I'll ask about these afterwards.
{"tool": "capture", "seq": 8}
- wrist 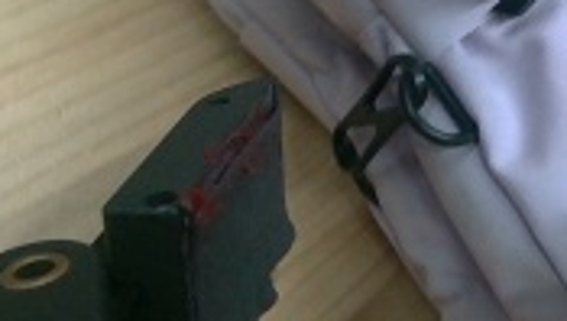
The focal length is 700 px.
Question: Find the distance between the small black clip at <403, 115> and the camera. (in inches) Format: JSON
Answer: {"result_in": 3.9}

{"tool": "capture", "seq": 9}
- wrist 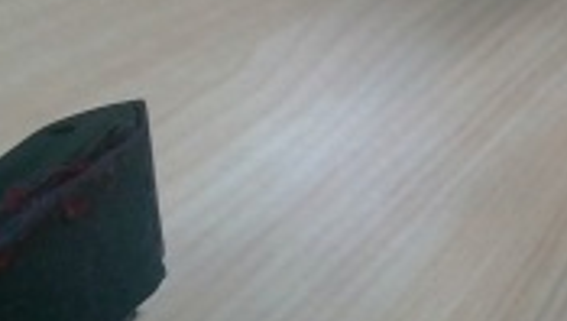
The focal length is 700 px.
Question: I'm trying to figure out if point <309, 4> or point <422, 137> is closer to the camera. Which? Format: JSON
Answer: {"result": "point <422, 137>"}

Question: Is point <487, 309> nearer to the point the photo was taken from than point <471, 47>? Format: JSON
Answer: {"result": true}

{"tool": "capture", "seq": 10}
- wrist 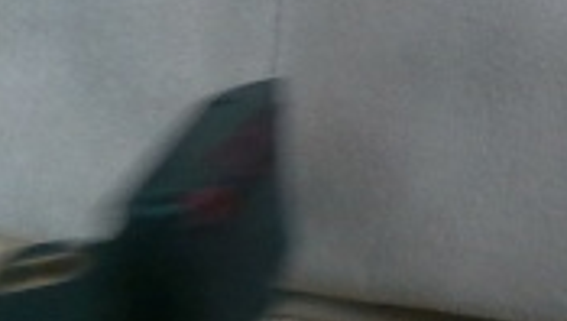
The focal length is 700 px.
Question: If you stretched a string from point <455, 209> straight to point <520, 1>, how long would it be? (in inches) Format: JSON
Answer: {"result_in": 1.0}

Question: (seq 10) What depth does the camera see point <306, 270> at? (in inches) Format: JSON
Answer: {"result_in": 3.7}

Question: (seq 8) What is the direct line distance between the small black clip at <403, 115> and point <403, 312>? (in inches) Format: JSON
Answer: {"result_in": 1.8}

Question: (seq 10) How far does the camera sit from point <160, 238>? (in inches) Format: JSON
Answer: {"result_in": 2.7}

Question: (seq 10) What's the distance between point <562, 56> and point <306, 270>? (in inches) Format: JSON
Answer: {"result_in": 1.7}

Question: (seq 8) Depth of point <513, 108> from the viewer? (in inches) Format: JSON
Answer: {"result_in": 3.9}

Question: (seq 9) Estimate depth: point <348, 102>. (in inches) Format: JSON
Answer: {"result_in": 8.5}

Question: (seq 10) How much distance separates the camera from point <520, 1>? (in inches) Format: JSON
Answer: {"result_in": 3.0}

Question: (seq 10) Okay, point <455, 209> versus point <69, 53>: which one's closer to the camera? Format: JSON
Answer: {"result": "point <455, 209>"}

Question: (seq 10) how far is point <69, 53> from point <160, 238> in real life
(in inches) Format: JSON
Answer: {"result_in": 1.8}

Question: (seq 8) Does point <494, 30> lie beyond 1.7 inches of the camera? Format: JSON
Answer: {"result": true}

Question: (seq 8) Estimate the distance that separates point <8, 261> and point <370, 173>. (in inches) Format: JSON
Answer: {"result_in": 2.7}

